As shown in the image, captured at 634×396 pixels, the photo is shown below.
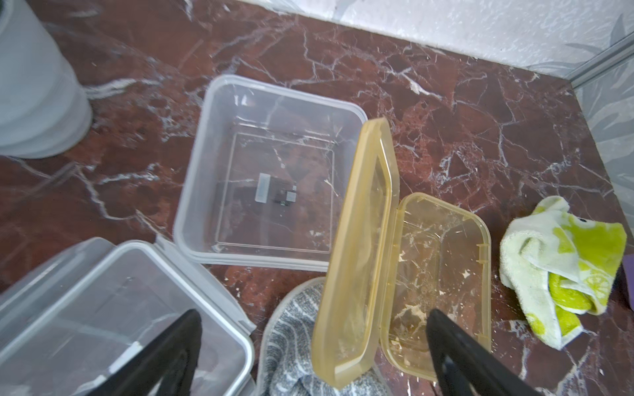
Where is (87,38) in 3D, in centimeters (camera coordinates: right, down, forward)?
(-28.3, -18.4, 27.4)

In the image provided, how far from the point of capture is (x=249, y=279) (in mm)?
245

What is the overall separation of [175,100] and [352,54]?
28.1 centimetres

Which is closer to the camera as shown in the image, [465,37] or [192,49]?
[192,49]

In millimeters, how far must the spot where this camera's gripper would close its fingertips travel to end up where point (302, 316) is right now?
142

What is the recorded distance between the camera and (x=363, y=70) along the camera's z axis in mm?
371

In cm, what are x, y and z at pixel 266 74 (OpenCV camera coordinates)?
(-7.1, -16.8, 32.4)

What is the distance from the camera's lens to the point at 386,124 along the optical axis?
0.169m

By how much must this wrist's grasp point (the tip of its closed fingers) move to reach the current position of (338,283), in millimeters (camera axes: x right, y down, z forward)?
(13, -5, 30)

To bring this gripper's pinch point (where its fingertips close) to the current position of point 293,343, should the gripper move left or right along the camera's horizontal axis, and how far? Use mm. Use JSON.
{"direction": "left", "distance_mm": 21}

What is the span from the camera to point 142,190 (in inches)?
9.57

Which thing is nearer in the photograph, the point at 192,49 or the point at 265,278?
the point at 265,278

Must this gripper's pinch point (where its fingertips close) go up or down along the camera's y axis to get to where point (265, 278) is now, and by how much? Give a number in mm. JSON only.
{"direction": "down", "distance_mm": 35}

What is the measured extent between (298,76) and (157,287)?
30.8 cm

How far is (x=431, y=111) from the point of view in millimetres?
382

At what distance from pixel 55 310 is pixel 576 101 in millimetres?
925

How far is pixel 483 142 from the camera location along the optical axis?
1.289 feet

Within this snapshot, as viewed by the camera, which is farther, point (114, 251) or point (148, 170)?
point (148, 170)

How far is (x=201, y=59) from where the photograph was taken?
304mm

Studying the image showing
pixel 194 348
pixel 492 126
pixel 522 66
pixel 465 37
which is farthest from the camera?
pixel 522 66

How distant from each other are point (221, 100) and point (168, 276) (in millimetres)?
177

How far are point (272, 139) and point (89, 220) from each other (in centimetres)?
20.8

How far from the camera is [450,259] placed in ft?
1.020

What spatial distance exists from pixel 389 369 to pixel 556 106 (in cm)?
61.2

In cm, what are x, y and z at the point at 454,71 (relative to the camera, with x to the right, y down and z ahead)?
(26.8, -22.6, 42.6)

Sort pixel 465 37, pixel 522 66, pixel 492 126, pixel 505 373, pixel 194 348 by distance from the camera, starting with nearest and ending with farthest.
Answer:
pixel 505 373 → pixel 194 348 → pixel 492 126 → pixel 465 37 → pixel 522 66

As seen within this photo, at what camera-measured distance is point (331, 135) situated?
297mm
